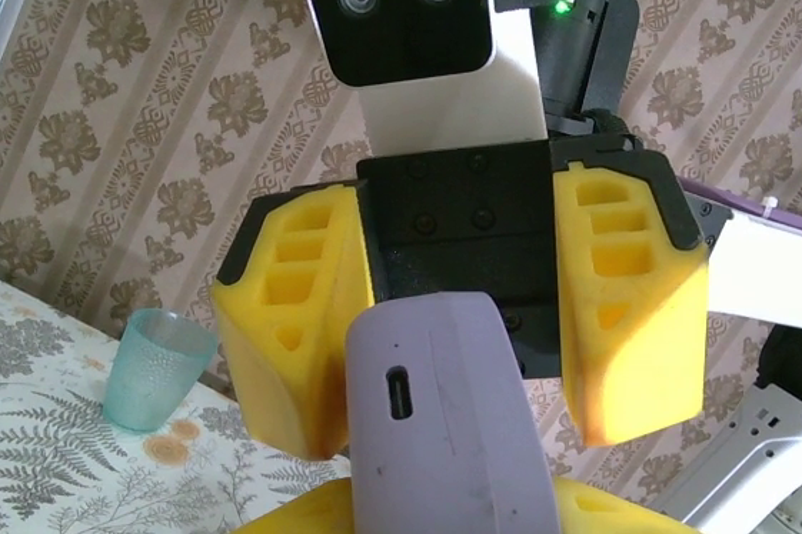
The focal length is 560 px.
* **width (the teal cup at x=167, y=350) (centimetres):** 6.7
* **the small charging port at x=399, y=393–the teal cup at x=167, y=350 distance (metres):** 0.457
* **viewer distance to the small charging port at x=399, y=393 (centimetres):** 7.7
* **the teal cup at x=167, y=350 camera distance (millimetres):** 470
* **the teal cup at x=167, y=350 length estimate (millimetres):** 111
